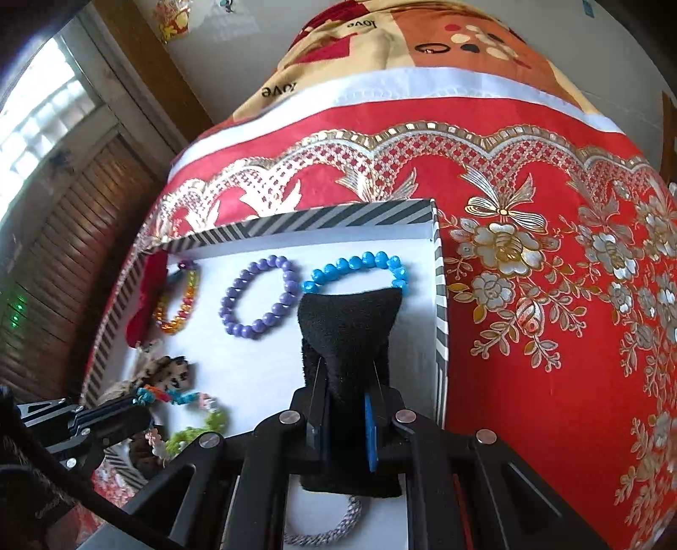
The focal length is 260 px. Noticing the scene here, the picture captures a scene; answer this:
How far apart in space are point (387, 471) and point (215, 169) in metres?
0.359

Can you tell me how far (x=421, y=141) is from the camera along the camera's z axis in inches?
7.62

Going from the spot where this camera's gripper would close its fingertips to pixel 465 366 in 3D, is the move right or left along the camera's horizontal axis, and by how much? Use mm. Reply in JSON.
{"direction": "right", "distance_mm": 67}

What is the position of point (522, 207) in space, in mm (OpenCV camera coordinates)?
(144, -73, 160)

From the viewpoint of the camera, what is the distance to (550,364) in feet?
0.360

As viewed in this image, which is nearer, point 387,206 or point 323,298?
point 323,298

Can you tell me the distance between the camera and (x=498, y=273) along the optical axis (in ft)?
0.480

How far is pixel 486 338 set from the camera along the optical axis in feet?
0.429

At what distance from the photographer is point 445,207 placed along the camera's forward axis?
0.182 meters

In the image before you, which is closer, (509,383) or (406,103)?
(509,383)

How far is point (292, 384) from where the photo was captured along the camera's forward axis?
0.151 metres

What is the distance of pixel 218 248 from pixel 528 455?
28.2 cm

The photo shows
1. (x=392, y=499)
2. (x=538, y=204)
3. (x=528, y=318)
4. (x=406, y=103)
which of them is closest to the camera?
(x=392, y=499)

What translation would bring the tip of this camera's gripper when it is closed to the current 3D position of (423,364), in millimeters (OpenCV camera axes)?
(44, -1, 4)

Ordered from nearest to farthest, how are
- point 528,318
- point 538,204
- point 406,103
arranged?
point 528,318 → point 538,204 → point 406,103

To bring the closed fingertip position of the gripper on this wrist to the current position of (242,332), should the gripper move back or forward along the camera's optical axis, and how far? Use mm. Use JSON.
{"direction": "forward", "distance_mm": 46}

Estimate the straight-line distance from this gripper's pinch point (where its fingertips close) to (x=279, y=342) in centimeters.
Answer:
5.7

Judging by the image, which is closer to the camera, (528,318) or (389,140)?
(528,318)

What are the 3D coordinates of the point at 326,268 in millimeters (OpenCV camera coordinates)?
(-10, -21, 176)

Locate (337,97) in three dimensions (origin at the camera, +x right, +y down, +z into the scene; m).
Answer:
(-0.003, -0.221, 0.221)

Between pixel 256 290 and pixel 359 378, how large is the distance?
0.419 feet

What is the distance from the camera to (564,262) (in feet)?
0.432

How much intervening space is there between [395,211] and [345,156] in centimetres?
9.8

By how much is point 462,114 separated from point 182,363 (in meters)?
0.330

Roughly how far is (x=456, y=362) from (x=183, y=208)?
1.182ft

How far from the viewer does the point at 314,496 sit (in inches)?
4.43

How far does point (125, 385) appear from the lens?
168mm
